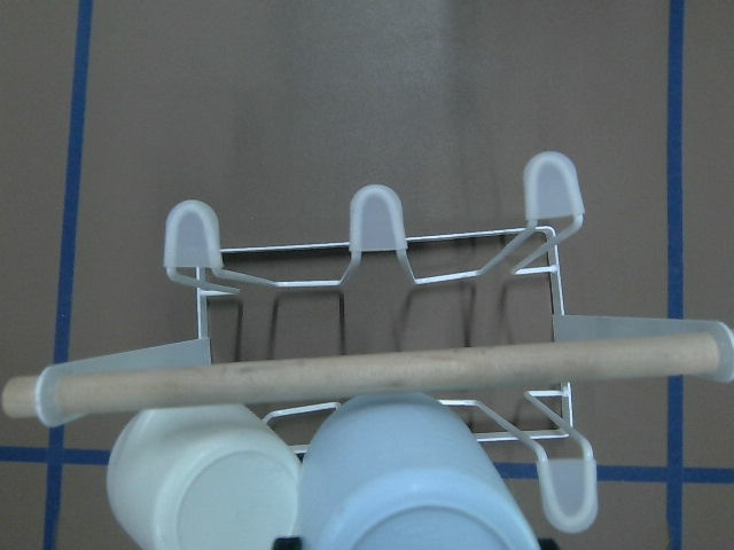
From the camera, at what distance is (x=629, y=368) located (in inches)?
6.65

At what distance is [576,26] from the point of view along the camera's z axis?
35.2cm

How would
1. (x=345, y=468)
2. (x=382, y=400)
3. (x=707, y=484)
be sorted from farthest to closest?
(x=707, y=484), (x=382, y=400), (x=345, y=468)

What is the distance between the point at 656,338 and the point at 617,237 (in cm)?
18.9

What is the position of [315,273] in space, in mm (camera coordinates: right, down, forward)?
(-34, 0, 345)

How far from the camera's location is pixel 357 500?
125 mm

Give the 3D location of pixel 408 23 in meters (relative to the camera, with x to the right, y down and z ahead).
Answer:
(0.027, -0.167, 0.355)

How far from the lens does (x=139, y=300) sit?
34.9 cm

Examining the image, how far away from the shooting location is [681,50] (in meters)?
0.35

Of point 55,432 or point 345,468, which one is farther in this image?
point 55,432

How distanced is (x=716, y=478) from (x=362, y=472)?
0.31 metres

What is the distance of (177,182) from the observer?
0.35 meters

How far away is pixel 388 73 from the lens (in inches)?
13.92

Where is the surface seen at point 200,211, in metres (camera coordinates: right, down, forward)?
(-0.062, -0.023, 0.194)

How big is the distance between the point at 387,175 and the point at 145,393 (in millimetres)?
223

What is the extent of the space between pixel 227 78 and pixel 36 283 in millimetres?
187

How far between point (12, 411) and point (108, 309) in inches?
7.35

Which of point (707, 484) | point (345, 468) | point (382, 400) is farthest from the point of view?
point (707, 484)

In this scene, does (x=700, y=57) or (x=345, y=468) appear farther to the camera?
(x=700, y=57)

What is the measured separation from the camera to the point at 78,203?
35.4cm

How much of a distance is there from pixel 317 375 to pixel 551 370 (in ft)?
0.24

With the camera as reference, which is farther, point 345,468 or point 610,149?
point 610,149

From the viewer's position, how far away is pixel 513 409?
1.113ft
